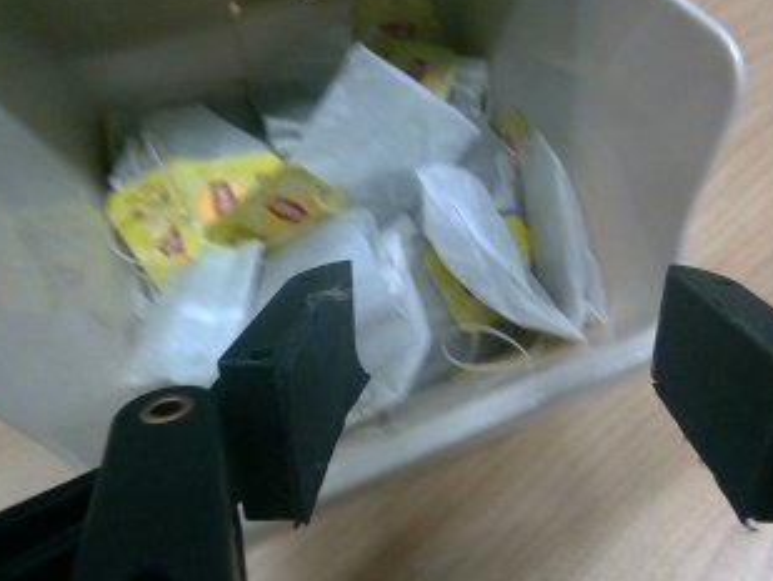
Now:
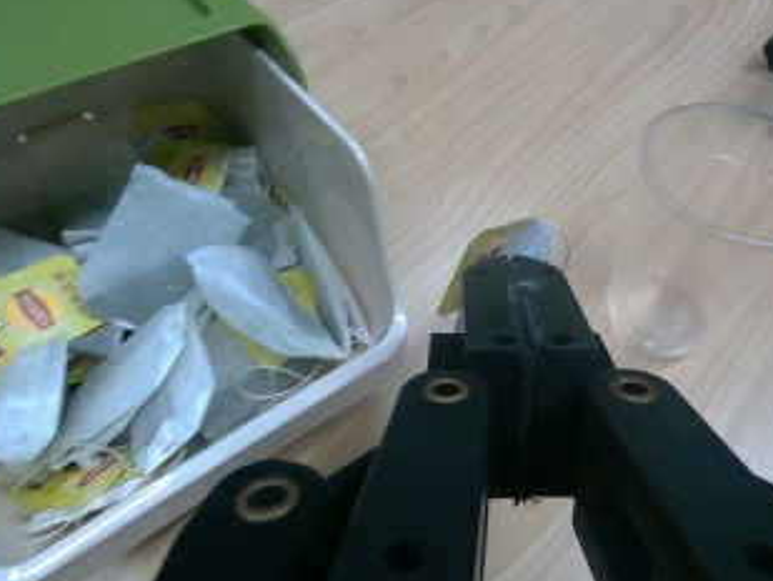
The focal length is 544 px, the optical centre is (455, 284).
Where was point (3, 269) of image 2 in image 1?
[199, 152]
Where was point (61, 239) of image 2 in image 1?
[263, 129]
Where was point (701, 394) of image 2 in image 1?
out of view
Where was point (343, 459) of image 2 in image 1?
[529, 459]
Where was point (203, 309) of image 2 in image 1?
[412, 243]
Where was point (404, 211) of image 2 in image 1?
hidden
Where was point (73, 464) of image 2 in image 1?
hidden
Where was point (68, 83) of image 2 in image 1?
out of view
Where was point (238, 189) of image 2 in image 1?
[459, 108]
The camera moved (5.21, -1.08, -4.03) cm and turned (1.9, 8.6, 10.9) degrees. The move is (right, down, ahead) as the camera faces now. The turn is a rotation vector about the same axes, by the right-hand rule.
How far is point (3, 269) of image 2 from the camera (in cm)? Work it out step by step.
Match in image 1: (199, 152)
Lens distortion: small
With the camera's turn undone = (199, 152) rotated by (-1.9, -8.6, -10.9) degrees = (72, 223)
Disparity in x = 72 − 3 = 69 px
Pixels from centre = 72 − 455 = -383 px
Depth = (focal length × move right − pixels from centre × move ahead) / disparity = (544 × 5.21 − (-383) × (-4.03)) / 69 = (2834.24 − 1543.49) / 69 = 1290.75 / 69 = 18.7 cm
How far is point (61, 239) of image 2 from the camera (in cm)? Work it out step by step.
Match in image 1: (263, 129)
Lens distortion: small
With the camera's turn undone = (263, 129) rotated by (-1.9, -8.6, -10.9) degrees = (141, 187)
Disparity in x = 141 − 61 = 80 px
Pixels from centre = 141 − 455 = -314 px
Depth = (focal length × move right − pixels from centre × move ahead) / disparity = (544 × 5.21 − (-314) × (-4.03)) / 80 = (2834.24 − 1265.42) / 80 = 1568.82 / 80 = 19.6 cm
